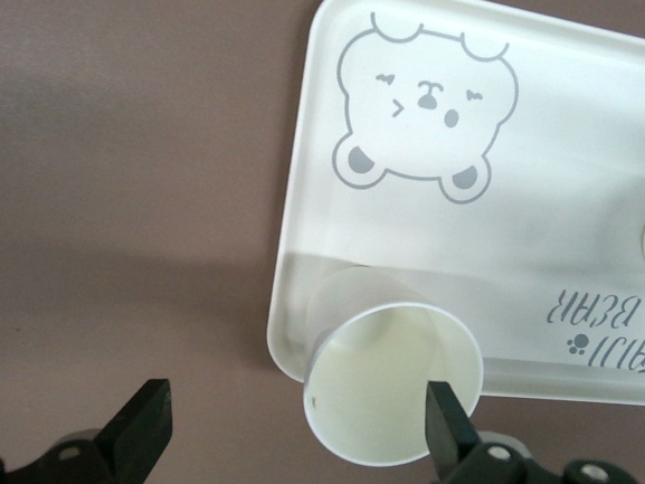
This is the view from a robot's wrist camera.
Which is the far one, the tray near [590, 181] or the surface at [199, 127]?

tray near [590, 181]

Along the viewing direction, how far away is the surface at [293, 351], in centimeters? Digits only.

25.3

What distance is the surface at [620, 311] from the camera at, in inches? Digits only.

11.2

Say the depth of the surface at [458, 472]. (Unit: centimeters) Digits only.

9.9

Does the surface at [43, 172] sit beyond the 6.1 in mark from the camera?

Yes.

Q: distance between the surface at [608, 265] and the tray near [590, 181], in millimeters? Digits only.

58

